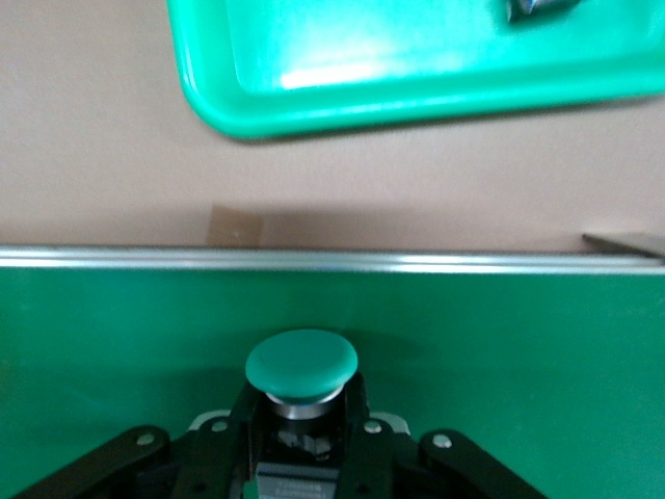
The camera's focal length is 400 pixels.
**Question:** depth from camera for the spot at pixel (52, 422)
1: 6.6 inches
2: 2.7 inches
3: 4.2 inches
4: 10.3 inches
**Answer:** 1

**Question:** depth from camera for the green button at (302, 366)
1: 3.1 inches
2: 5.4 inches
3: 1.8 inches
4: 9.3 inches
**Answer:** 2

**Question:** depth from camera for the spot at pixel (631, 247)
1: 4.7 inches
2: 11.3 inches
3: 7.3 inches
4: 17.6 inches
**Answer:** 3

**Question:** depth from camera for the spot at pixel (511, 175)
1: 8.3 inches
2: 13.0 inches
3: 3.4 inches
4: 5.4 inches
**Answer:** 1

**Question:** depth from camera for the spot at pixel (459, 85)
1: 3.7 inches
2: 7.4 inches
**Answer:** 2

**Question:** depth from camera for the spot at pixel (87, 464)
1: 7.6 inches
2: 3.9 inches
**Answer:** 2

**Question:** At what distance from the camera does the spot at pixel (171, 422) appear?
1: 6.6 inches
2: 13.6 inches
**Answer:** 1

